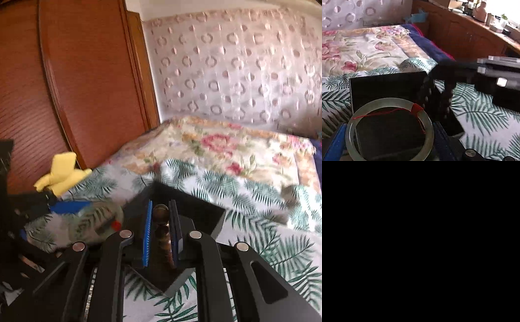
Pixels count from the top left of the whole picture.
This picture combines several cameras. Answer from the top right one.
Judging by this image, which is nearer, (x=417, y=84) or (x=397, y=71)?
(x=417, y=84)

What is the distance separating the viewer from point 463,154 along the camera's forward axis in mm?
76

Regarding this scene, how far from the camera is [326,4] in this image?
136.7cm

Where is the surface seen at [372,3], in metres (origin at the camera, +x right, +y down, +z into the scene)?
(-0.606, -1.059, 1.712)

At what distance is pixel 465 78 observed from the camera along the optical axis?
12.4 centimetres

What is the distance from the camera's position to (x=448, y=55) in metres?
1.106

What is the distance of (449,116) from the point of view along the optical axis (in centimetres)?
19.4

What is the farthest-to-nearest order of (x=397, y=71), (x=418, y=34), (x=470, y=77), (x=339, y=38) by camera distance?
(x=418, y=34) → (x=339, y=38) → (x=397, y=71) → (x=470, y=77)

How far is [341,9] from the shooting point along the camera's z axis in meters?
1.530

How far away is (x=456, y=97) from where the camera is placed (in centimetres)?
30.8

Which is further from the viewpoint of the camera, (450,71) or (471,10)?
(471,10)

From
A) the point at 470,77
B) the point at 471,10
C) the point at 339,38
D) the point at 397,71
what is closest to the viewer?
the point at 470,77

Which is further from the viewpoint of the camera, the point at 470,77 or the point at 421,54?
the point at 421,54

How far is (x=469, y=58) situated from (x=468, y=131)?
1.370 meters

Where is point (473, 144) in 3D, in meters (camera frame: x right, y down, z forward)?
(0.094, 0.106, 0.223)

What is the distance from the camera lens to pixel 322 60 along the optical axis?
0.733 metres

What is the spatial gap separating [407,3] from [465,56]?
1.197 metres

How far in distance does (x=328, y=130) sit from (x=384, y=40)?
3.346ft

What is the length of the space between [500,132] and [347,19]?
6.612ft

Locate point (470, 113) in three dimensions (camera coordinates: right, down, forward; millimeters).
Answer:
(101, 63, 280)

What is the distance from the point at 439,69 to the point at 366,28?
1.280 m

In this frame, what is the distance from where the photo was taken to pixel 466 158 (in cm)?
7.3

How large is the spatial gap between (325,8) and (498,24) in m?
2.019
